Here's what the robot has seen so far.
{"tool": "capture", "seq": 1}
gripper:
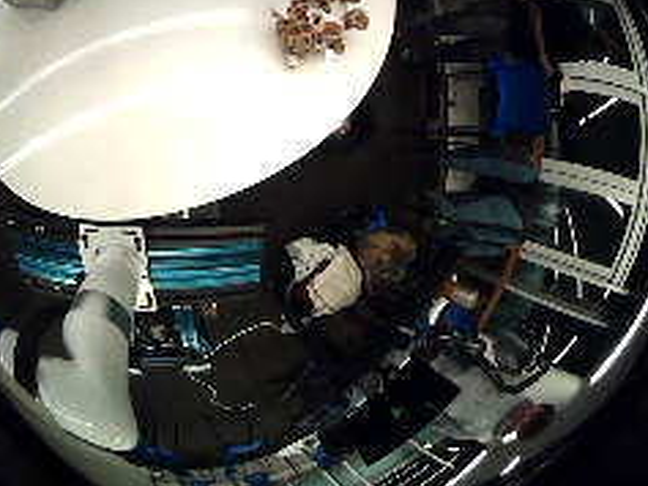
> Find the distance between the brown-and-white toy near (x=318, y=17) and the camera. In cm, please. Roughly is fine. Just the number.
16
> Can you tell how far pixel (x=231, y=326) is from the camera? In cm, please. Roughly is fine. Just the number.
128
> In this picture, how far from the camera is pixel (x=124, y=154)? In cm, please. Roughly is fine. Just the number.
17
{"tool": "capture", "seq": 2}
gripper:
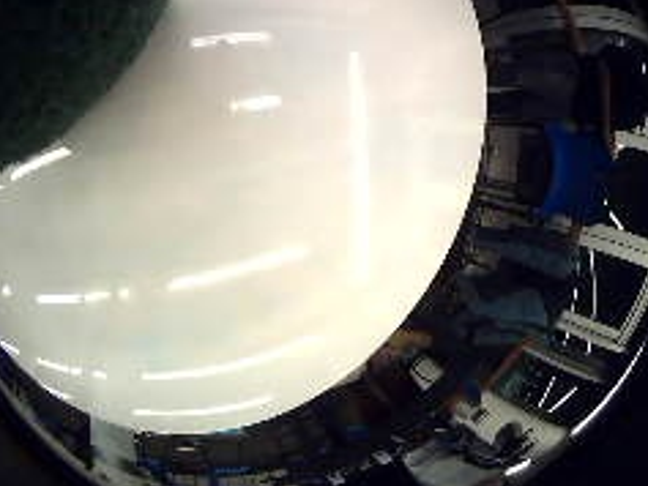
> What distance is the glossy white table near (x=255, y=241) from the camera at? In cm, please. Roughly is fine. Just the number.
12
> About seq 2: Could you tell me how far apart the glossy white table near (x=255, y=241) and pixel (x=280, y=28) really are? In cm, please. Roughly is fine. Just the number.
13
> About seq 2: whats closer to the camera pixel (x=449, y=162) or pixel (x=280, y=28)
pixel (x=280, y=28)
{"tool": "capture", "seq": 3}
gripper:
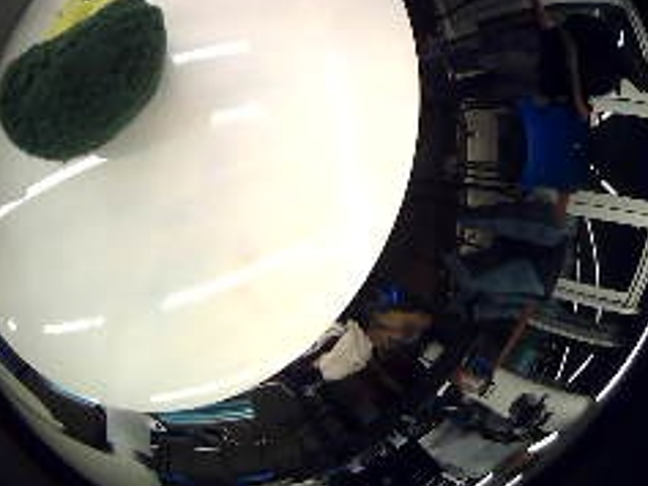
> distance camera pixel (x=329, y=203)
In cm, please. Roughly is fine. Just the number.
23
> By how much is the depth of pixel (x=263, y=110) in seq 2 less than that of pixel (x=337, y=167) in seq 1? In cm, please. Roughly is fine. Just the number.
115
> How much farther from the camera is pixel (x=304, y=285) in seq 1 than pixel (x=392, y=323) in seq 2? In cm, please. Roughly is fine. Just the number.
93
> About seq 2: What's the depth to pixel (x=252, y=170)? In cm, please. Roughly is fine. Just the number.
10
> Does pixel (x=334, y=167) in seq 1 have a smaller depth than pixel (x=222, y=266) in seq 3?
no
